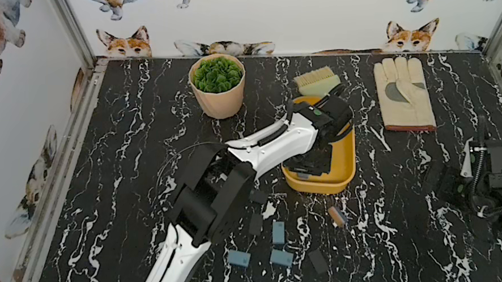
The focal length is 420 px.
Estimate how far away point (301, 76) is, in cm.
119.1
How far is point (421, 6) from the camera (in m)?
1.160
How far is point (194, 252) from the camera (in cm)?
59.9
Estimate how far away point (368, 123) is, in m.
1.093
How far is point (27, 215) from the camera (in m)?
0.959
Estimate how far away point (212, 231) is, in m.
0.579
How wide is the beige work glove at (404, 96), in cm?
12.9
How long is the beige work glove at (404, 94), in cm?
24.2
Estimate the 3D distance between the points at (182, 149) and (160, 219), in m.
0.187
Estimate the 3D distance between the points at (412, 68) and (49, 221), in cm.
99.6
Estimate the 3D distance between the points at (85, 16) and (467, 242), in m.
1.092
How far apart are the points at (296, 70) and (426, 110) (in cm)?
36.8
